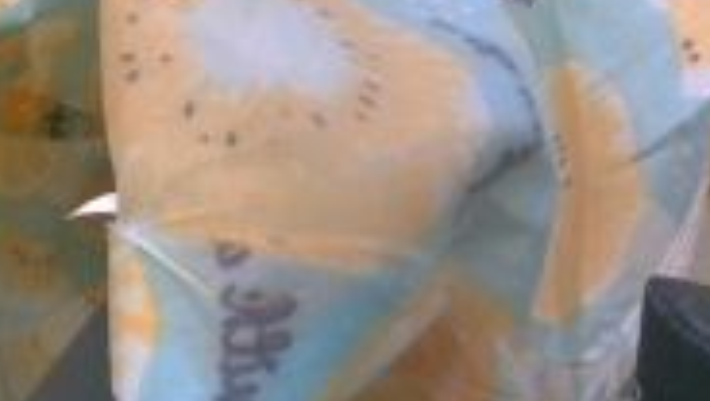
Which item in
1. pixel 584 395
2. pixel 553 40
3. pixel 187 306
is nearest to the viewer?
pixel 187 306

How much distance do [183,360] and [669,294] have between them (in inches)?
2.27

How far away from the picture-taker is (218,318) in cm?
6.7

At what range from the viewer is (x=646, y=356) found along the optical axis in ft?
0.313

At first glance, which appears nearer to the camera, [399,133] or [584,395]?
[399,133]

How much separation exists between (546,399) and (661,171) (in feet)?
0.105

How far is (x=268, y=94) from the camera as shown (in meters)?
0.074

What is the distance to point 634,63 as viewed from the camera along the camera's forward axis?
0.429 ft

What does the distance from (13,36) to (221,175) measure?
0.256ft

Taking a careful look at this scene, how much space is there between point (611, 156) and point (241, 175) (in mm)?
55

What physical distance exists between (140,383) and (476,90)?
0.041 meters

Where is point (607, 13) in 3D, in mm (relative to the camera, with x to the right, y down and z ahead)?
(39, -29, 134)

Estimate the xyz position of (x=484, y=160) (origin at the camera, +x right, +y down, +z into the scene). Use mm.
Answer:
(12, -4, 79)

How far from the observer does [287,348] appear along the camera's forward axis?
0.225 ft

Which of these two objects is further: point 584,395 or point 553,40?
point 553,40

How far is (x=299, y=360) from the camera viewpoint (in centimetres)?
6.9

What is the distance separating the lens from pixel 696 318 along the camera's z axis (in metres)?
0.090

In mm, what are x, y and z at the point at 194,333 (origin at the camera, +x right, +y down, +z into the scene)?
(-13, 11, 67)

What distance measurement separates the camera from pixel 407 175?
0.243ft

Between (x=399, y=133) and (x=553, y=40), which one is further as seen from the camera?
(x=553, y=40)

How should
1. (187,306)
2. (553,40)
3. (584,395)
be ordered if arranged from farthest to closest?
(553,40)
(584,395)
(187,306)

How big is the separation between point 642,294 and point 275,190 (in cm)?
5.1

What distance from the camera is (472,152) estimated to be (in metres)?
0.077
